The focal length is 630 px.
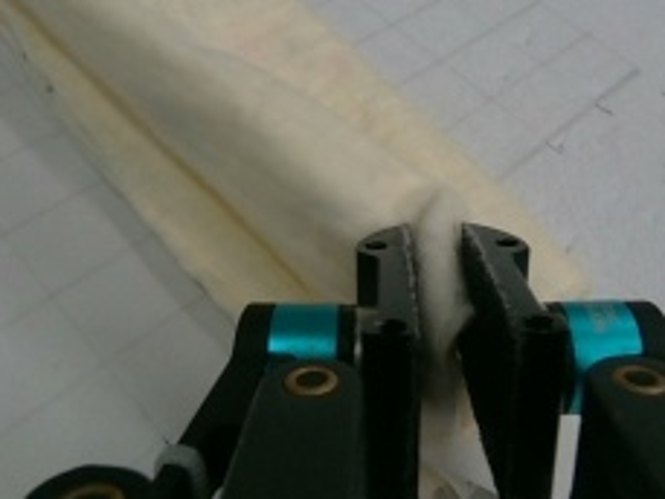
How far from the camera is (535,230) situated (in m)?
0.148

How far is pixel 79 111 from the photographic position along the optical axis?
0.480 feet

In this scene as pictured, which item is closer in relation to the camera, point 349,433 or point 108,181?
point 349,433

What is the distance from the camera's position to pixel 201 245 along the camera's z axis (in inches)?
4.78

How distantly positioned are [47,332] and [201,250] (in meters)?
0.035

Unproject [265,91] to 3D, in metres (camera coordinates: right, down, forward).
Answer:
(-0.013, -0.032, 0.130)

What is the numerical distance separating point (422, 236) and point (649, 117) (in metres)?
0.106

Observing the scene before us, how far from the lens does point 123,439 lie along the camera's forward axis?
0.116 m

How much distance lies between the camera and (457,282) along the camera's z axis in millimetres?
101

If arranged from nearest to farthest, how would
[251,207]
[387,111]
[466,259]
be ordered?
1. [466,259]
2. [251,207]
3. [387,111]

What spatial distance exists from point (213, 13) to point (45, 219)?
7.3cm

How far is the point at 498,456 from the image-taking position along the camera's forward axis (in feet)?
0.259

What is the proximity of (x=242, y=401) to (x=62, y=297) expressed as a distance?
0.072m

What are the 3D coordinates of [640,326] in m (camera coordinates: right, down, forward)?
(0.039, 0.010, 0.077)

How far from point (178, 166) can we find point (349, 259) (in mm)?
44

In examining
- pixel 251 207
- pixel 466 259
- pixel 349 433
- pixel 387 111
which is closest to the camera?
pixel 349 433

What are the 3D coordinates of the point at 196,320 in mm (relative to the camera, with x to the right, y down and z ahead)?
(-25, 13, 120)

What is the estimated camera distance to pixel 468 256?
99 mm

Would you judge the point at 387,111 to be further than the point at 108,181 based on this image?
Yes

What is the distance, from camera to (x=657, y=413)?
0.199ft

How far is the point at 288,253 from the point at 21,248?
59 millimetres

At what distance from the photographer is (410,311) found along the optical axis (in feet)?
0.258

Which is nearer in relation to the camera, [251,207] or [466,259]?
[466,259]
